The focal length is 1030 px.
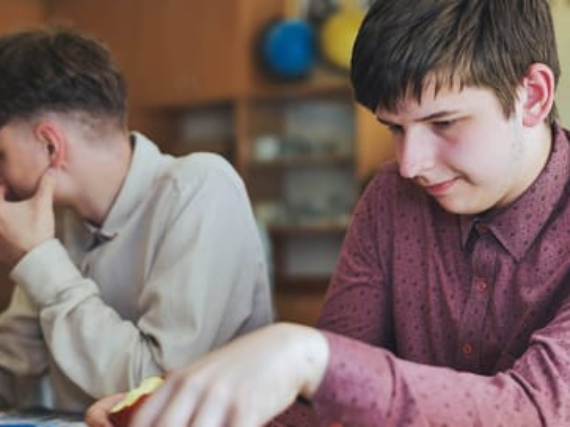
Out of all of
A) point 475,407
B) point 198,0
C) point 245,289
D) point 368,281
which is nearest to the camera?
point 475,407

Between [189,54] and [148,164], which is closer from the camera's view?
[148,164]

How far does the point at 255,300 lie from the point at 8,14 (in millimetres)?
4936

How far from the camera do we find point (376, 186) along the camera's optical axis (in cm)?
136

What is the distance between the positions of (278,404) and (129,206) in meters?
1.00

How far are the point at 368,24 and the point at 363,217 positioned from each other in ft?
1.03

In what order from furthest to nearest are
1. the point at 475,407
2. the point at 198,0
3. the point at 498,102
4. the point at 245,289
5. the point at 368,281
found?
the point at 198,0
the point at 245,289
the point at 368,281
the point at 498,102
the point at 475,407

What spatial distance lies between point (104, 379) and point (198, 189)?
1.09 ft

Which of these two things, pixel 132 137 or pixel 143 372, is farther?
pixel 132 137

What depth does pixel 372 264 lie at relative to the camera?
4.28ft

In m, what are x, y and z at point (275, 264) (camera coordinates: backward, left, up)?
(-5.60, 0.05, -0.28)

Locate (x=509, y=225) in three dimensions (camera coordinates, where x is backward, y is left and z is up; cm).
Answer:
(-117, -25, -1)

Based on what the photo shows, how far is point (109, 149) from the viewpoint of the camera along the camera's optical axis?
5.53ft

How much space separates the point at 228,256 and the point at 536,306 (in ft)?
1.77

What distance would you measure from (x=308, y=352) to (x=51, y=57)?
1.06m

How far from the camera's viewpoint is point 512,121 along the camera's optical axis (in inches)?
44.1

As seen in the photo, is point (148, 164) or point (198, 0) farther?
point (198, 0)

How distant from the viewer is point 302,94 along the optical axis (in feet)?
17.5

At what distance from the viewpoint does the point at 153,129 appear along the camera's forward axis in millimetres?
6050

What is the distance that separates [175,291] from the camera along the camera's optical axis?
145 centimetres

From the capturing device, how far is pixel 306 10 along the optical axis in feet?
18.2

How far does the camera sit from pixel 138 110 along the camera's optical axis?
6005 millimetres

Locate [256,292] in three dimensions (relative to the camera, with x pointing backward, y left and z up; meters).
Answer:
(-1.61, 0.04, -0.12)
